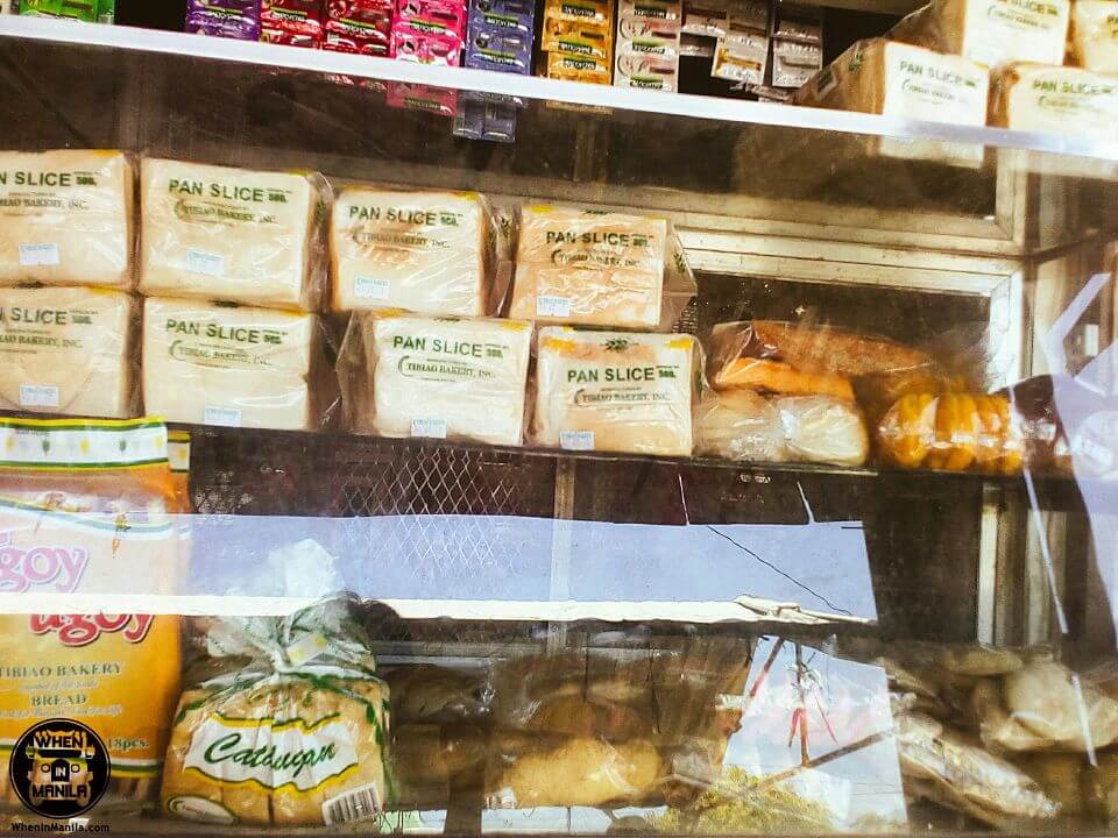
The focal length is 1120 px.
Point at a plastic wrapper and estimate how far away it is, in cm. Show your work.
Location: (284, 725)
Edges: (198, 818), (366, 637)
Apparent size = sqrt((366 - 198)**2 + (818 - 637)**2) = 247 px
Actual size ~ 17.6 cm
Depth = focal length * actual size / apparent size = 1120 * 17.6 / 247 = 79.8 cm
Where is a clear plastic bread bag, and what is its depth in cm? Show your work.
Location: (434, 377)
Edges: (337, 368), (525, 384)
Apparent size = sqrt((525 - 337)**2 + (384 - 368)**2) = 189 px
Actual size ~ 14.3 cm
Depth = focal length * actual size / apparent size = 1120 * 14.3 / 189 = 84.7 cm
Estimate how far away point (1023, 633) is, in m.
0.956
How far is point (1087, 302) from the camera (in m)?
0.939
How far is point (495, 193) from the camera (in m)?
0.903
